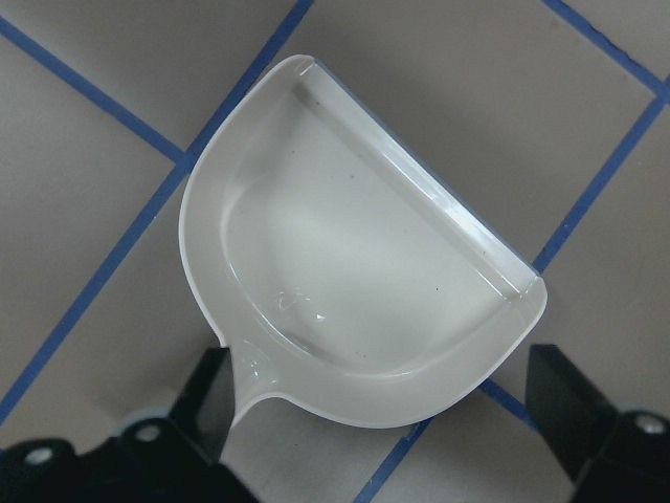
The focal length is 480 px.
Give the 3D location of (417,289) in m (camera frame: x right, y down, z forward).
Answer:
(0.054, 0.027, 0.338)

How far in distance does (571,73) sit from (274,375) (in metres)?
0.308

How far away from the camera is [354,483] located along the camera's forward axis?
335 mm

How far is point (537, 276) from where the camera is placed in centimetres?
33.9

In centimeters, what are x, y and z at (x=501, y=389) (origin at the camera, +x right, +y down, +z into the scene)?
(11.5, 9.8, 34.2)

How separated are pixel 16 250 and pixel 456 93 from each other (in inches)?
13.14

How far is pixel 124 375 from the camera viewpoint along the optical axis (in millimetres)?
335

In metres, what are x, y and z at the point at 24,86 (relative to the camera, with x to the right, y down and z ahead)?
(-0.224, -0.117, 0.343)

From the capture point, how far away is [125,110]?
1.119ft

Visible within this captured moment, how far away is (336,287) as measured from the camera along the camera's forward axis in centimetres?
33.4

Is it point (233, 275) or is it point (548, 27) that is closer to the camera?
point (233, 275)

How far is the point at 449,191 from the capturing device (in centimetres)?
34.3

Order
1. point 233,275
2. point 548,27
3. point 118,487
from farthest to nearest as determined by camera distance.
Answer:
point 548,27 → point 233,275 → point 118,487

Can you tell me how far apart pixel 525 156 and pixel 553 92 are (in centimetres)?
5.4

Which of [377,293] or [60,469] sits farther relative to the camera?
[377,293]

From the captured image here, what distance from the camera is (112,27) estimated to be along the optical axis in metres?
0.344

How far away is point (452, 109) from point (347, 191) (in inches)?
3.97

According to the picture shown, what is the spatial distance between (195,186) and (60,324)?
0.445 ft

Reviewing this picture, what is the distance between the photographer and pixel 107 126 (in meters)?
0.343

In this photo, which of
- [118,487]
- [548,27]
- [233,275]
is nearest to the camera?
[118,487]

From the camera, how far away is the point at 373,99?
1.167 ft

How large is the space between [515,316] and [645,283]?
10.5 cm

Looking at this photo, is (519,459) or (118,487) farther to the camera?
(519,459)
